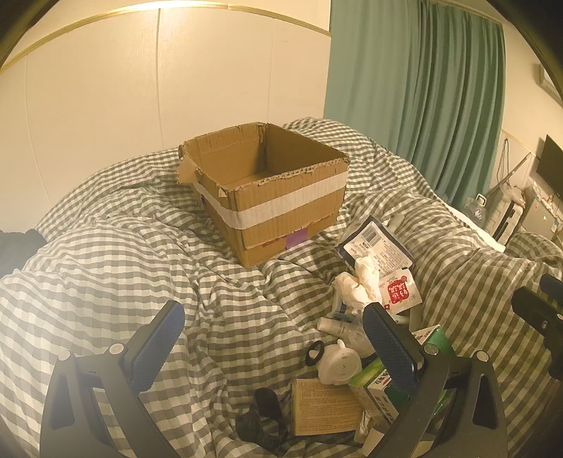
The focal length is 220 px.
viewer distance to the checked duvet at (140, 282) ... 9 inches.
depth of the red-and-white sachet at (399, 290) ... 11 inches.
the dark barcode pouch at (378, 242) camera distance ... 13 inches.
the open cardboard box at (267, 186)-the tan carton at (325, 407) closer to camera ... The tan carton.
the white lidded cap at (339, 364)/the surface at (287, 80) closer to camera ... The white lidded cap at (339, 364).
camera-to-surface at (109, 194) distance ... 15 inches.
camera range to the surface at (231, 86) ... 22 inches.
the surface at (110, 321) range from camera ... 6 inches.
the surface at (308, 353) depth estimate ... 10 inches.
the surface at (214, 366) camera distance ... 9 inches.
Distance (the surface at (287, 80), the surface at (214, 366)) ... 35 inches.
